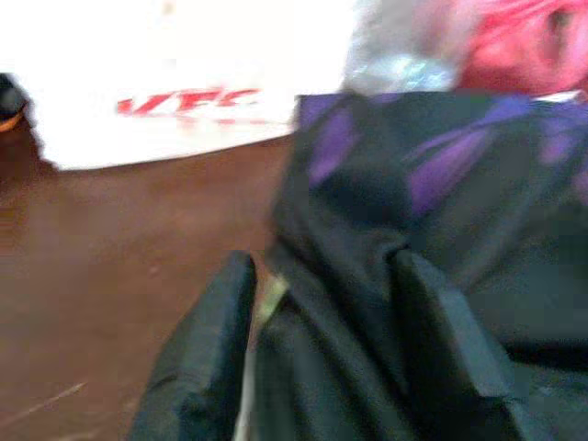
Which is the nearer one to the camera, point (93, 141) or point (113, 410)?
point (113, 410)

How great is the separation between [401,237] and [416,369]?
3.9 centimetres

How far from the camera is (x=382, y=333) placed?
0.090 metres

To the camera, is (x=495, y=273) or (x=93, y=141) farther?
(x=93, y=141)

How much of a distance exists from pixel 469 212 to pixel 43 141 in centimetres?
28.8

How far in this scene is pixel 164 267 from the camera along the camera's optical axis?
0.242 metres

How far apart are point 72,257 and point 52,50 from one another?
130 millimetres

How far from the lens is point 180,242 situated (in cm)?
25.6

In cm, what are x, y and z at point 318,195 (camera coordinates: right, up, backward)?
(0.6, 0.7, -11.4)

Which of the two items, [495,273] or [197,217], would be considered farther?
[197,217]

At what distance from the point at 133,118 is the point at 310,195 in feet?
0.678

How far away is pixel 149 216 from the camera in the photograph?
27.1cm

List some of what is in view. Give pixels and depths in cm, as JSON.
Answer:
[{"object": "black-and-purple garment", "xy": [433, 194], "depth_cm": 11.5}, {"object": "white bag", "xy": [175, 102], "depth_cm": 26.8}]

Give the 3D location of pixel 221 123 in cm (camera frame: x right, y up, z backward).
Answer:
(-5.8, 7.4, -28.9)

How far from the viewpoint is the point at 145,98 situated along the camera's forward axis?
0.262 m

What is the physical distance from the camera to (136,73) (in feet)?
0.810

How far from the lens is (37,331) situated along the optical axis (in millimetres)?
211

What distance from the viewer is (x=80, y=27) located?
0.764ft
